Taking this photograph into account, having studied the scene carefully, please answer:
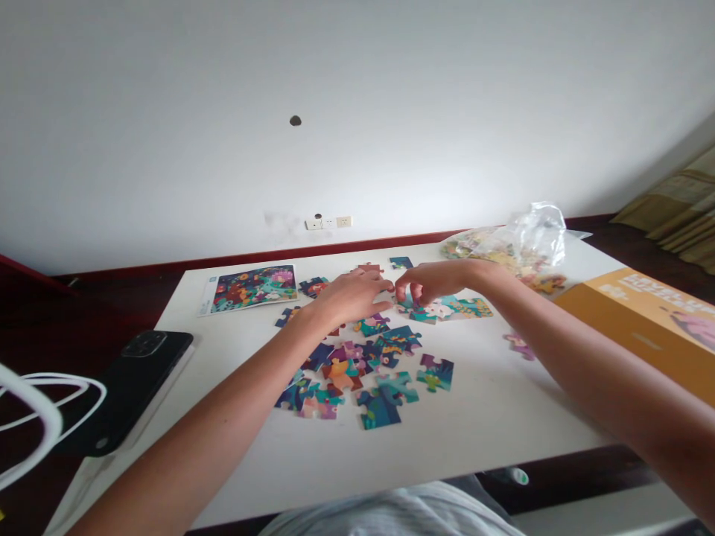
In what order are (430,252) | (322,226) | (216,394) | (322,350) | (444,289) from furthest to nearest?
1. (322,226)
2. (430,252)
3. (322,350)
4. (444,289)
5. (216,394)

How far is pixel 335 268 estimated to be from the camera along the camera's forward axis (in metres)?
0.49

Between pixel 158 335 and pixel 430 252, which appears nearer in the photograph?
pixel 158 335

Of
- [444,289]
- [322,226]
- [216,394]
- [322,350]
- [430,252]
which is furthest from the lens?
[322,226]

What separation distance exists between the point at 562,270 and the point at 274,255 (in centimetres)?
141.9

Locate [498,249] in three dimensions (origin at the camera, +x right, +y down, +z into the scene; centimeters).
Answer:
(28.5, -5.0, 47.2)

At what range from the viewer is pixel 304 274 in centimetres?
47.4

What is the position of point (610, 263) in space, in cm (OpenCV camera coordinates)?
(51.5, -1.2, 48.2)

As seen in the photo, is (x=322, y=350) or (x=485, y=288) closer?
(x=485, y=288)

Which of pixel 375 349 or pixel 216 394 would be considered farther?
pixel 375 349

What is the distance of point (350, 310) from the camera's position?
0.31 metres

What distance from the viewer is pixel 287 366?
0.844 feet

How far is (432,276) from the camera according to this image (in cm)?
31.3

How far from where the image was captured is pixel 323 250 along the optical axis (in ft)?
5.28

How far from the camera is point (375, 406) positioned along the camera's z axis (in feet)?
0.94

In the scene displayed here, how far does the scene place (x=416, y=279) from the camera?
0.34 m

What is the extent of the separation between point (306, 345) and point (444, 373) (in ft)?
0.64

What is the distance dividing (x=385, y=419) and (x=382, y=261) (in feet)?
1.12

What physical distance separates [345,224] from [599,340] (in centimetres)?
125.6

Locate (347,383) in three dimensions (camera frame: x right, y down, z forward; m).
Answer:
(-0.014, 0.200, 0.304)

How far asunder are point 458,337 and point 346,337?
171 mm

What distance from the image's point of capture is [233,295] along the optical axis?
43.7cm

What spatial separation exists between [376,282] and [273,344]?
179 millimetres
